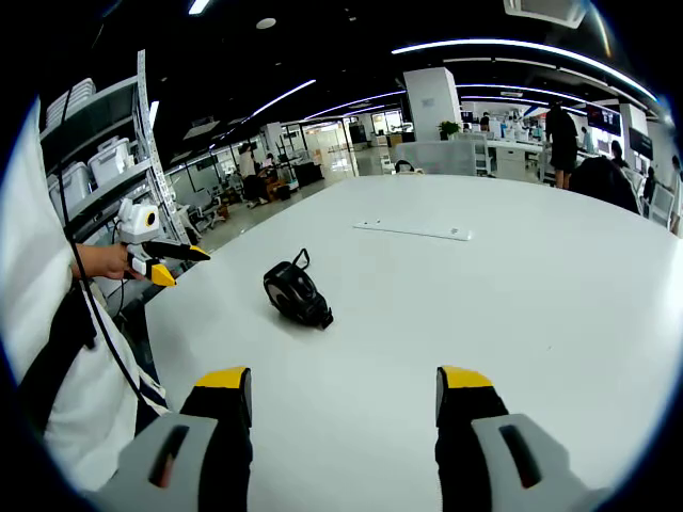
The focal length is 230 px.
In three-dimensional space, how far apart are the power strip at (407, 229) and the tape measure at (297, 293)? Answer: 1.1 feet
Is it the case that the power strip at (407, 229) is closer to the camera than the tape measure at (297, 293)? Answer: Nope
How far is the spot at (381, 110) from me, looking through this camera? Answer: 15.5 feet
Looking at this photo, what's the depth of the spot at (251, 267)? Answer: 1.7 feet
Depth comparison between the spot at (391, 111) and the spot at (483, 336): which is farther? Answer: The spot at (391, 111)
